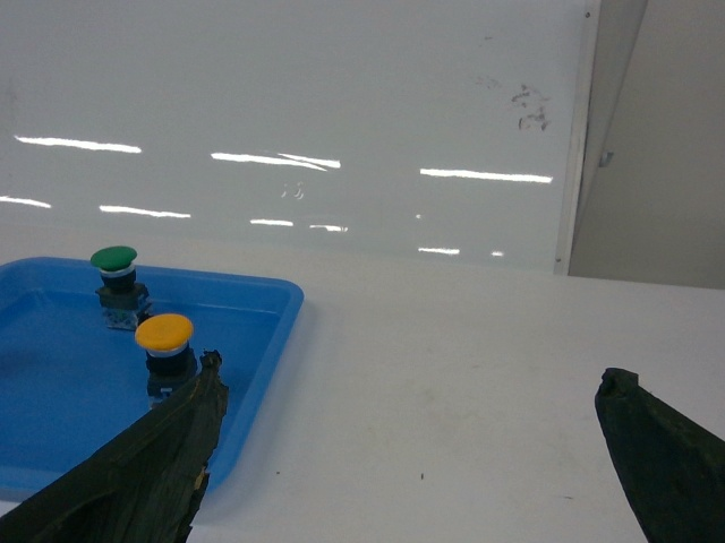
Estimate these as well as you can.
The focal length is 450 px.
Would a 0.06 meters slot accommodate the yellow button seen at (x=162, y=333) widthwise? Yes.
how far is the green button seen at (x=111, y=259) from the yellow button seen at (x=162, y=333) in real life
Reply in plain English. The distance is about 0.128 meters.
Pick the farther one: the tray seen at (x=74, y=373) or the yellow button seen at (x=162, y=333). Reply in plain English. The tray lies farther out.
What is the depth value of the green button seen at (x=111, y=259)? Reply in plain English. Its depth is about 0.404 meters.
